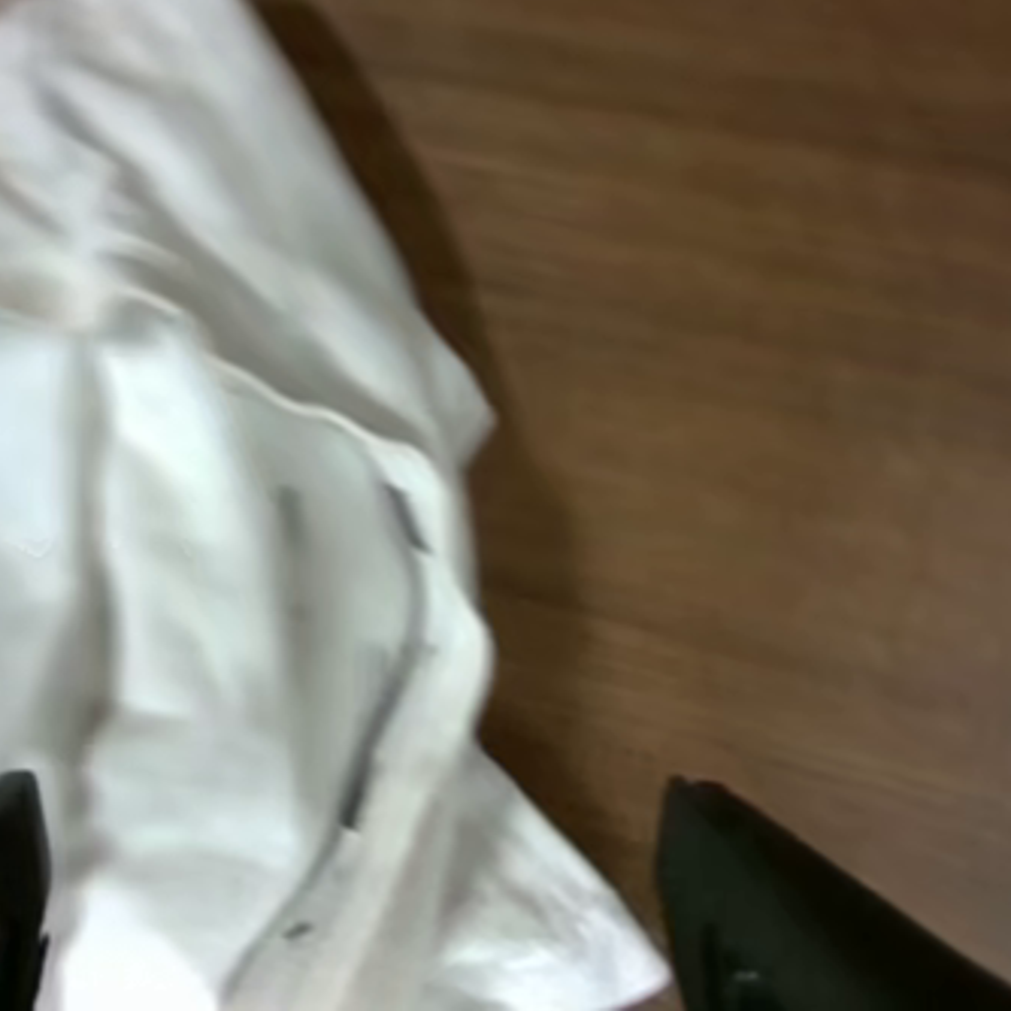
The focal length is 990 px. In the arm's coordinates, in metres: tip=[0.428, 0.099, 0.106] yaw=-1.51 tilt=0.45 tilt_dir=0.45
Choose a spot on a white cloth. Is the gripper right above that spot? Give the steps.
White cloth: pixel (113, 388)
Where the gripper would land: (467, 639)
Error right in the image ~ -0.066 m
Error up in the image ~ 0.048 m
Image right, in the arm's axes = (cos(yaw), sin(yaw)) = (cos(-1.51), sin(-1.51)) = (0.061, -0.998)
Image up, in the arm's axes = (-sin(yaw), cos(yaw)) = (0.998, 0.061)
Move = error right * image right + error up * image up = -0.066 * (0.061, -0.998) + 0.048 * (0.998, 0.061) = (0.044, 0.069) m
New position = tip + move = (0.428, 0.099) + (0.044, 0.069) = (0.472, 0.168) m
Length of the move = sqrt(0.044**2 + 0.069**2) = 0.082 m
Lined up (within 0.02 m)? 0.082 >= 0.02, so no
